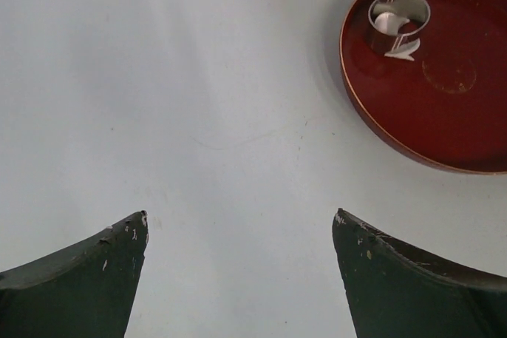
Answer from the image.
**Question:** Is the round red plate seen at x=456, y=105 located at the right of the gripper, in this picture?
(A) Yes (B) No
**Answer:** A

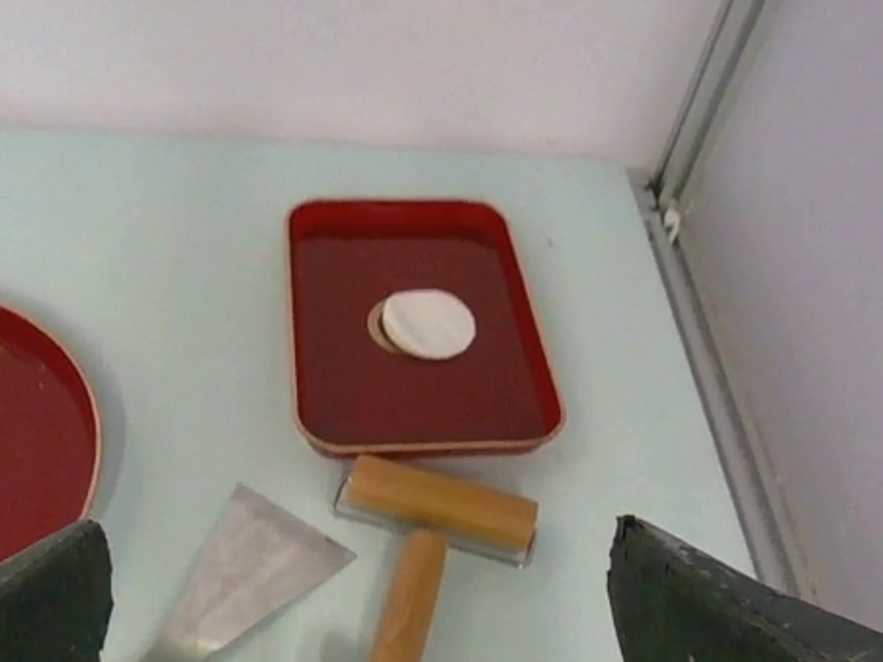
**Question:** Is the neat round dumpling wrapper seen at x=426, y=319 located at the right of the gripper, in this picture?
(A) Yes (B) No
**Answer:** A

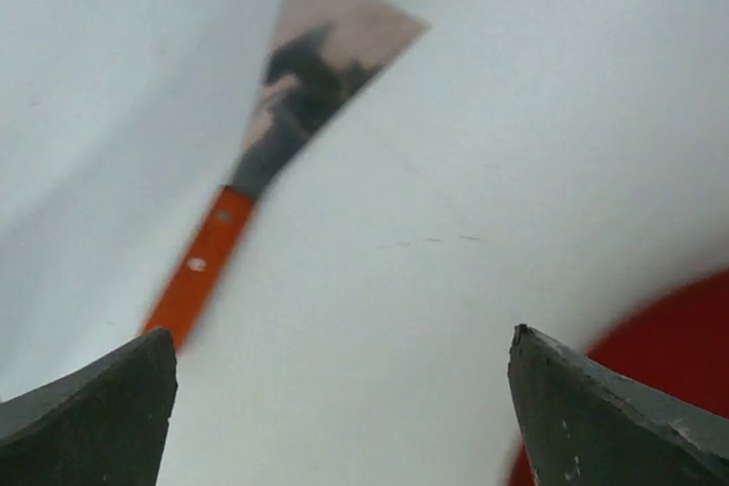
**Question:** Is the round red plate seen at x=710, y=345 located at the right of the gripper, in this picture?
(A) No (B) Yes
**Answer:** B

